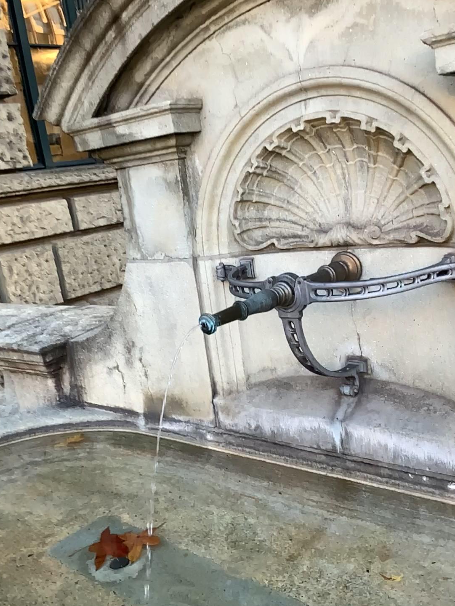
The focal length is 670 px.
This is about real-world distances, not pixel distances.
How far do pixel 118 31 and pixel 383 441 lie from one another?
1314mm

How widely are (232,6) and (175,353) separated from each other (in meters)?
1.04

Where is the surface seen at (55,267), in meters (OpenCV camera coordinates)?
(-1.26, -0.26, 4.94)

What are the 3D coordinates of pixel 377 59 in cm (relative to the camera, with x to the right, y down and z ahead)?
(34, -55, 152)

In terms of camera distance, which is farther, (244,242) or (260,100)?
(244,242)

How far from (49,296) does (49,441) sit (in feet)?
8.45

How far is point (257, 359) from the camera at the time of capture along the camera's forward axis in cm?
202

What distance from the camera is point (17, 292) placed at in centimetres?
479

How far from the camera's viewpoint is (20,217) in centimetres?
480

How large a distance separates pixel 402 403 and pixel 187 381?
28.3 inches

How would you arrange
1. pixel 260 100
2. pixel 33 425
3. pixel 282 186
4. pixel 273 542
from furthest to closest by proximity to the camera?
pixel 33 425 > pixel 273 542 > pixel 282 186 > pixel 260 100

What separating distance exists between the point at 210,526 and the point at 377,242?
1084 millimetres

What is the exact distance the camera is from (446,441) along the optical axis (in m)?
1.61

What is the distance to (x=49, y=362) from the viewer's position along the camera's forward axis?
267 cm

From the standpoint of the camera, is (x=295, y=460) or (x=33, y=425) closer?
(x=295, y=460)

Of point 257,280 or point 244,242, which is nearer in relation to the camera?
point 257,280

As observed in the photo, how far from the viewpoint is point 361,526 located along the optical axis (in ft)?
5.86

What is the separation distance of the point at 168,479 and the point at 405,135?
1337 mm

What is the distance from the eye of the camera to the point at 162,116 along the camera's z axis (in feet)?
6.22

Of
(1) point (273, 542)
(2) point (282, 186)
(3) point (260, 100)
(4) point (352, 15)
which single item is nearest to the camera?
(4) point (352, 15)

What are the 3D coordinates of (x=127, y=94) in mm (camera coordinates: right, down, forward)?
(-298, -626, 2023)

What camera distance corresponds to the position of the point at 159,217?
2.08 metres

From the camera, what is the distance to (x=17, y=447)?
2.46 meters
